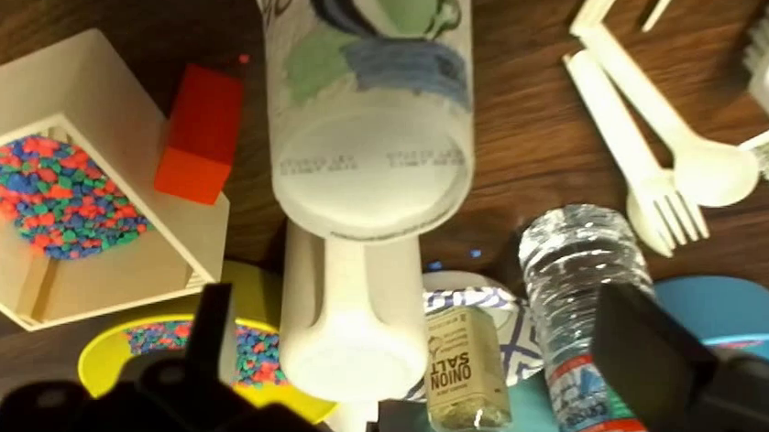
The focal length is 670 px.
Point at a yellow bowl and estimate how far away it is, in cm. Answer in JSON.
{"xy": [106, 352], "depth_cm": 43.6}
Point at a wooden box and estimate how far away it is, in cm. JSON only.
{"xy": [65, 94], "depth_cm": 28.0}
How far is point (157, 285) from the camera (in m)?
0.372
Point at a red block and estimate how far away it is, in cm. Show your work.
Position in the image: (208, 103)
Opposite edges: (170, 126), (235, 143)
Apparent size = sqrt((235 - 170)^2 + (143 - 126)^2) = 67 px
Actual size ≈ 3.0 cm
Depth = focal length * actual size / apparent size = 670 * 3.0 / 67 = 30.0 cm
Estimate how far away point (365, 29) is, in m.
0.196
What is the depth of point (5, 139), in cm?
28.3
